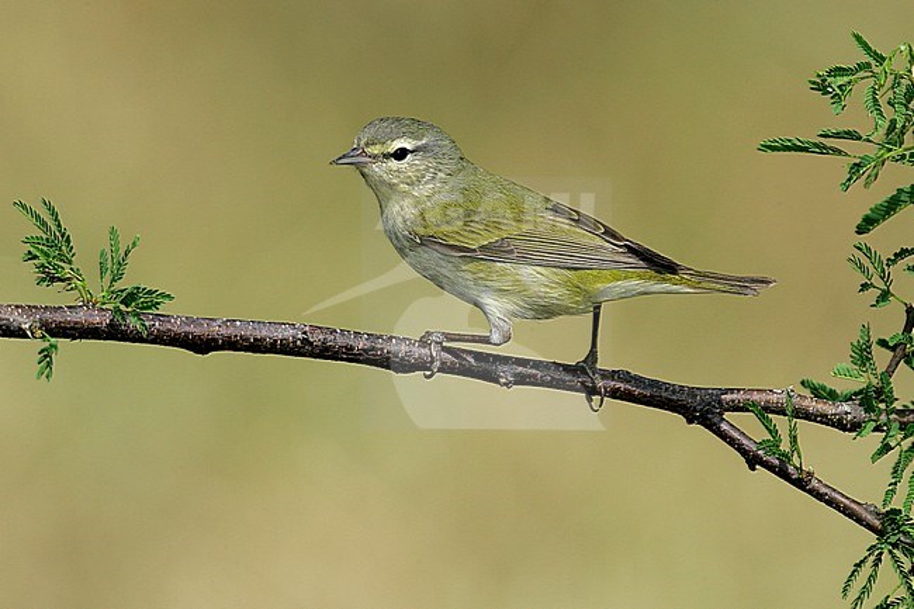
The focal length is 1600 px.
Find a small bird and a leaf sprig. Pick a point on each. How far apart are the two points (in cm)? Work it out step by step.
Small bird: at (508, 239), depth ~ 44.7 cm
Leaf sprig: at (73, 279), depth ~ 35.1 cm
Offset in the image plane ~ 9.9 cm
Depth offset = 44.7 - 35.1 = 9.6 cm
Distance = sqrt(offset in the image plane**2 + depth offset**2) = sqrt(9.9**2 + 9.6**2) = 13.8 cm
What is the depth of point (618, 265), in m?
0.414
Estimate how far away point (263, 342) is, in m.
0.353
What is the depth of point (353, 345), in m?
0.354
